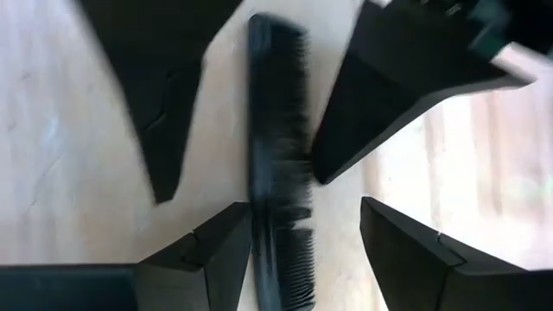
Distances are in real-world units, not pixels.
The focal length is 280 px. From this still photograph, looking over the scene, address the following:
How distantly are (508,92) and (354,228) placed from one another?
0.543 ft

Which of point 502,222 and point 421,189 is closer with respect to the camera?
point 421,189

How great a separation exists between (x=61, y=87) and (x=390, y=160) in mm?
139

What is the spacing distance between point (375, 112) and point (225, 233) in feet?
0.208

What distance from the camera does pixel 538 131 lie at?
8.45 inches

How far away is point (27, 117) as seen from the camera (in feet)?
0.265

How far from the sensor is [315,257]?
0.122m

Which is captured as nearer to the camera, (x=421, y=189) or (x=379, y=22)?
(x=379, y=22)

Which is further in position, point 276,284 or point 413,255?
point 276,284

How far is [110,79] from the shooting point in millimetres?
90

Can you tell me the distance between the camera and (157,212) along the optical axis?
0.095 metres

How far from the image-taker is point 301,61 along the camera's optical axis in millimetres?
117

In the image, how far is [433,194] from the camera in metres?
0.157

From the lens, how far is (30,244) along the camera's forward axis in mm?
80

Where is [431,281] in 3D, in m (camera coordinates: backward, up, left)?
(-0.063, -0.028, -0.035)

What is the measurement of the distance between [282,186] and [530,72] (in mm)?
231

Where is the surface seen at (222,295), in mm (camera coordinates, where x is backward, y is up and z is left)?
(-71, -35, 14)

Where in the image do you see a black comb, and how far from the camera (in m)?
[276, 173], 0.111 m
